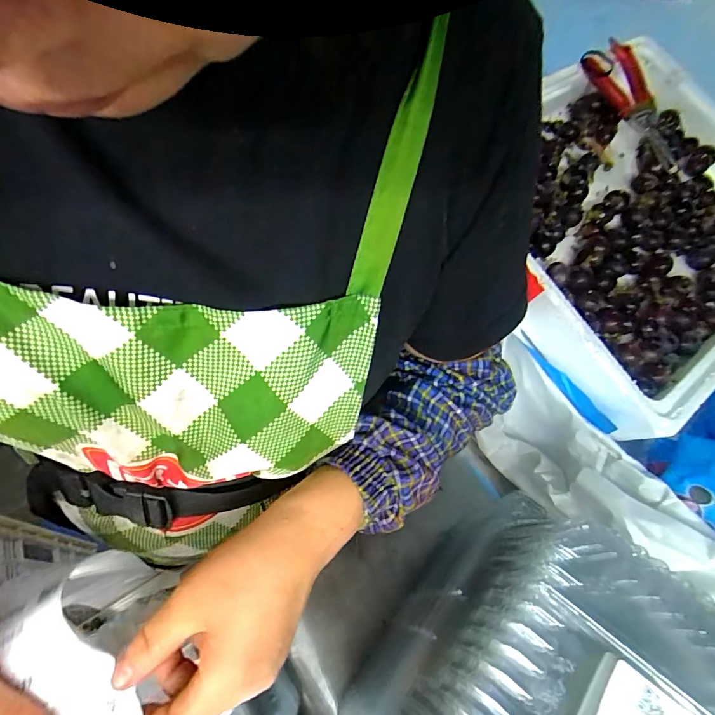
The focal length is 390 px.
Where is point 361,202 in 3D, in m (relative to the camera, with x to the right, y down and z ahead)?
(0.002, -0.076, 0.193)

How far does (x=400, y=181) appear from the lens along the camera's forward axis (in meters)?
0.187

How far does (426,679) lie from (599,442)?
280 millimetres

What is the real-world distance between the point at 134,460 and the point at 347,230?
0.189 m

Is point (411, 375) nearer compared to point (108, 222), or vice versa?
point (108, 222)

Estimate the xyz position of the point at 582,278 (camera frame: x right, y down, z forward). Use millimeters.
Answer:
(235, -82, 409)

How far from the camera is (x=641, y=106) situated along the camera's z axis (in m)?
0.490

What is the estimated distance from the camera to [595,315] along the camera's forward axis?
40.6 centimetres

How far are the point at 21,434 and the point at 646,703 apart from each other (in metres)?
0.350

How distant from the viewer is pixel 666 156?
0.488 m

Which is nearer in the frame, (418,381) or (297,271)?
(297,271)

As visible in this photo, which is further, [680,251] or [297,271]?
[680,251]

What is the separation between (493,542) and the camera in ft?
0.945

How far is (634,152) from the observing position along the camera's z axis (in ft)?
1.652

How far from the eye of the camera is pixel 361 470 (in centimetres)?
27.1

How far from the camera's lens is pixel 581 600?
0.206 meters

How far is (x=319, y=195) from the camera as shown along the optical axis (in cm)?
19.2

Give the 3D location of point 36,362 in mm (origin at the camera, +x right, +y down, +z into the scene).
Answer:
(-158, 3, 194)

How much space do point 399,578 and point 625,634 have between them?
0.805 ft

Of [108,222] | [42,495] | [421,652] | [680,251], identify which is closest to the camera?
[108,222]

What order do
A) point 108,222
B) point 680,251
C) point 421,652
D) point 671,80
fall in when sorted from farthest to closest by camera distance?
point 671,80
point 680,251
point 421,652
point 108,222

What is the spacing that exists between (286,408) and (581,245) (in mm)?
399

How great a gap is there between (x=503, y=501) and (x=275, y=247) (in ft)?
0.904
